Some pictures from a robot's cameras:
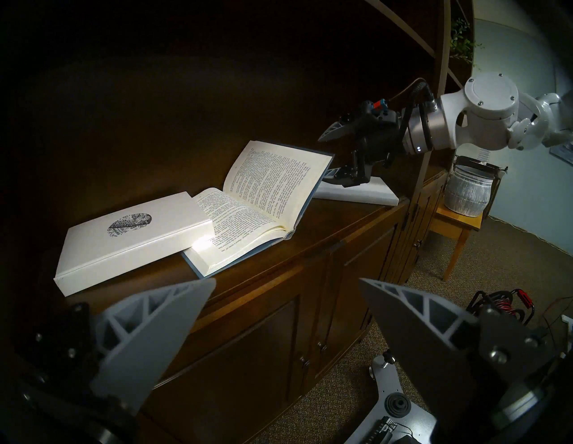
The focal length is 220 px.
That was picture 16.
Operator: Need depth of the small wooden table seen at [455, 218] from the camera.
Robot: 121.0 cm
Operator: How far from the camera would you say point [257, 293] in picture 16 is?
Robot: 29.5 cm
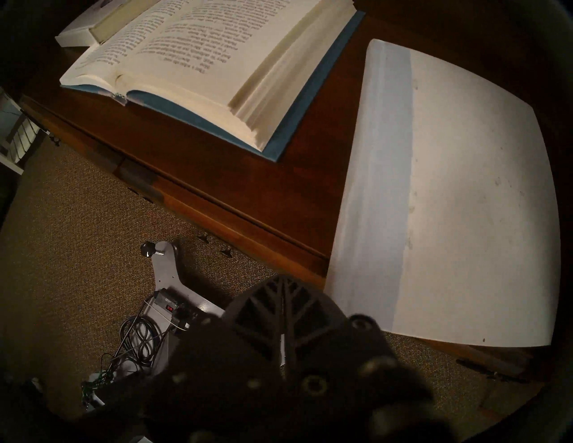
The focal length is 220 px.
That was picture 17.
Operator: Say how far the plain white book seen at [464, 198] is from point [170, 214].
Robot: 106.0 cm
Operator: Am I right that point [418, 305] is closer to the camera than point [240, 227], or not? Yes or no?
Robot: Yes
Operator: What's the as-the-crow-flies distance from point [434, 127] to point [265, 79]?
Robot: 12.7 cm
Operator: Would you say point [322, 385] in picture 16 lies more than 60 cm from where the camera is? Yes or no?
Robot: Yes
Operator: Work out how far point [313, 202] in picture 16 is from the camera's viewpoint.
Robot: 54.9 cm
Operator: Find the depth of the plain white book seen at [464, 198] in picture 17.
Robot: 13.0 cm
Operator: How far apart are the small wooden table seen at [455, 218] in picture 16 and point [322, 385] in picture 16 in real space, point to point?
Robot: 118.6 cm
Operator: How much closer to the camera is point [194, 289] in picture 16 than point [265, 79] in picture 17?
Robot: 4.8 cm
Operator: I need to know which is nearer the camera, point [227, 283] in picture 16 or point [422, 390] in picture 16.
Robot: Point [422, 390] in picture 16
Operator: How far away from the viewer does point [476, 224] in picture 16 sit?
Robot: 116.9 cm
